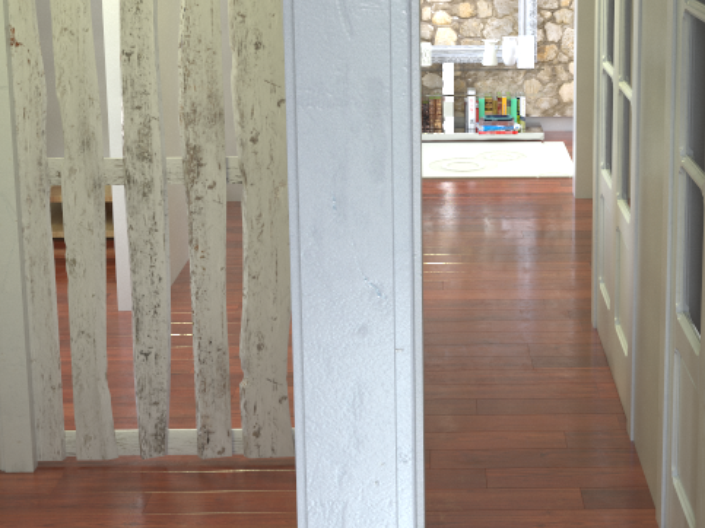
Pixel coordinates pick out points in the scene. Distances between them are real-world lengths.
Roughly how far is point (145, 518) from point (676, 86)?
6.93ft

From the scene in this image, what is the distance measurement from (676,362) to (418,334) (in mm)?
2525

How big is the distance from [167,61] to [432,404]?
229 cm

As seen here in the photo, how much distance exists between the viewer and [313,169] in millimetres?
1288

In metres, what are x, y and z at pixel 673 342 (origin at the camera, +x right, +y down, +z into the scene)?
(0.93, 0.23, 3.73)

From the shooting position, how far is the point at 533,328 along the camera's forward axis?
18.7ft

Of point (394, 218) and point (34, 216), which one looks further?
point (34, 216)

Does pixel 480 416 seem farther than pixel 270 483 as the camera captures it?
Yes

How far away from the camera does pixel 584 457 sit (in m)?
4.50

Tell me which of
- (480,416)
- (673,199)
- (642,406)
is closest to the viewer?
(673,199)

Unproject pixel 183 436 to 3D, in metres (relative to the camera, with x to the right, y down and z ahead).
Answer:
(-0.57, 0.58, 4.57)

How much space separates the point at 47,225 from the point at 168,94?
6.69ft

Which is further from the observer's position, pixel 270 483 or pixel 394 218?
pixel 270 483

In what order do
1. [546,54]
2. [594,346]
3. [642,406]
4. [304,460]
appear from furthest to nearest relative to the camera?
1. [546,54]
2. [594,346]
3. [642,406]
4. [304,460]

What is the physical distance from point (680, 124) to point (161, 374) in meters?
1.97

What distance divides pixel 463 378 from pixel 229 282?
1.67 meters

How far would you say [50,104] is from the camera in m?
7.86

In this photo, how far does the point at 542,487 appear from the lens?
430cm

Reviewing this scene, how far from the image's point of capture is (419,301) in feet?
4.44

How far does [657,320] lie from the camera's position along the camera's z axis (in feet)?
13.1

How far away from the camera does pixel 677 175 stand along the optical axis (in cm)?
358

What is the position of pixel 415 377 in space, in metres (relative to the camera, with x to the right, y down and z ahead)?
(0.07, 0.12, 1.38)

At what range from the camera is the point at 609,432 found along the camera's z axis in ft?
15.3
